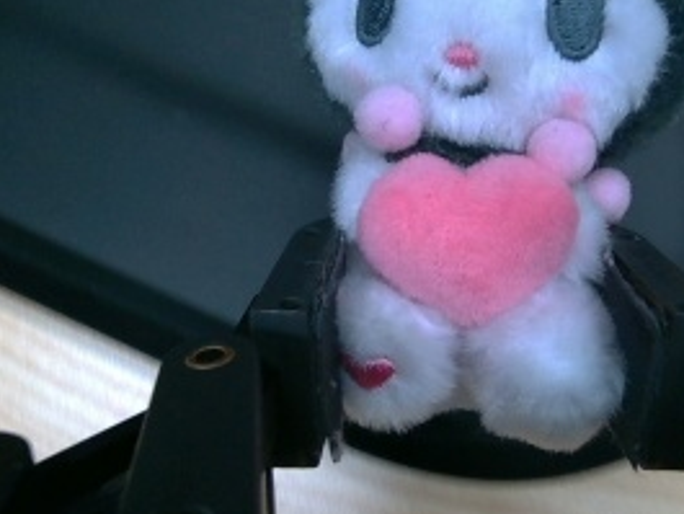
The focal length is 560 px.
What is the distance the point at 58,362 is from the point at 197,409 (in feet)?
0.416

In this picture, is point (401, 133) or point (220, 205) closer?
point (401, 133)

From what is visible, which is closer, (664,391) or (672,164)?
(664,391)

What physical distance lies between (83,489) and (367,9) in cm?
6.6

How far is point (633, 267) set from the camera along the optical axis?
0.261 ft

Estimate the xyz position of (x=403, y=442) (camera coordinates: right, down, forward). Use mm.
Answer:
(17, 49, 148)

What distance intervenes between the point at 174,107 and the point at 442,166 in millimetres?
127

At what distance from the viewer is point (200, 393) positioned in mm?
67

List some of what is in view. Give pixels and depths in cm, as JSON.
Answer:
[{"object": "small plush toy", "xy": [478, 205], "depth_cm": 6.2}]

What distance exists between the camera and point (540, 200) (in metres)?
0.063

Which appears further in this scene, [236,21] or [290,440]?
[236,21]

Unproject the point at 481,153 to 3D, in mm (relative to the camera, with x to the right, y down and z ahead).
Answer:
(17, -13, 68)

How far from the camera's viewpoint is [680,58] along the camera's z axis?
0.062 meters

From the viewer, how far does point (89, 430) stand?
169 mm

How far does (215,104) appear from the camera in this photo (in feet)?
0.559

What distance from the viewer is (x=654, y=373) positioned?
0.070 m

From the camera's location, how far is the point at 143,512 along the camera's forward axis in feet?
0.166
